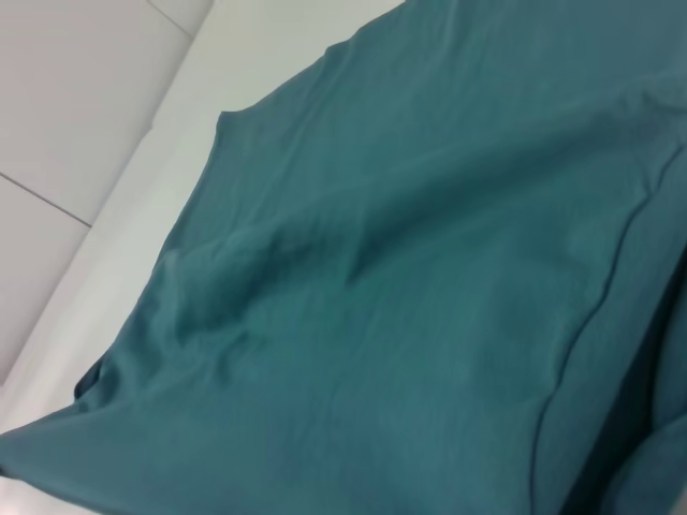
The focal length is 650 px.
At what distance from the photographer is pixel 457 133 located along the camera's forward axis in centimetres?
37.4

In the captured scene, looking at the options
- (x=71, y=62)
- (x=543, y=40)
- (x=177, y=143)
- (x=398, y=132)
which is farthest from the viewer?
(x=71, y=62)

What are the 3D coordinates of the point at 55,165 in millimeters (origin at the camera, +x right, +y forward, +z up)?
(-435, 971, 140)

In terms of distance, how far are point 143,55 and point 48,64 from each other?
0.510 ft

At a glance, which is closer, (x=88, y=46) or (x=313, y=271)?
(x=313, y=271)

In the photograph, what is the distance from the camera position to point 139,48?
1.071 m

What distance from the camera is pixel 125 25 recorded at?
1057mm

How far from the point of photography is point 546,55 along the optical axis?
1.150 ft

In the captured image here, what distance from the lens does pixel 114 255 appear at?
809mm

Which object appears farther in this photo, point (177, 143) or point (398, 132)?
point (177, 143)

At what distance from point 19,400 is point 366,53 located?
0.588 metres

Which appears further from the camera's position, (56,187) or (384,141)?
(56,187)

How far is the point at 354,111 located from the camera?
48.9 centimetres

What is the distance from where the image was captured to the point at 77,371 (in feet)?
2.214

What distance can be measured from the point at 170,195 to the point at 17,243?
0.315 m

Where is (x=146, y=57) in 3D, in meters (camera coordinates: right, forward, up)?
(-0.333, 1.078, 0.334)

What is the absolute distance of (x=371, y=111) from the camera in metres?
0.468

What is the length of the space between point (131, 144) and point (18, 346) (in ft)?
1.153

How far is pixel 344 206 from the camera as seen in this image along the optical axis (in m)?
0.393

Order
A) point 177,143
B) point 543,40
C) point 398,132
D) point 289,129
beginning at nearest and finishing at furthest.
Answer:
point 543,40 < point 398,132 < point 289,129 < point 177,143

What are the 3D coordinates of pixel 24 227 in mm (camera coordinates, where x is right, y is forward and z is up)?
(-464, 937, 46)

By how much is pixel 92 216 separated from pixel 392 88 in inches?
26.97

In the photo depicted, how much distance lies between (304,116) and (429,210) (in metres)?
0.236
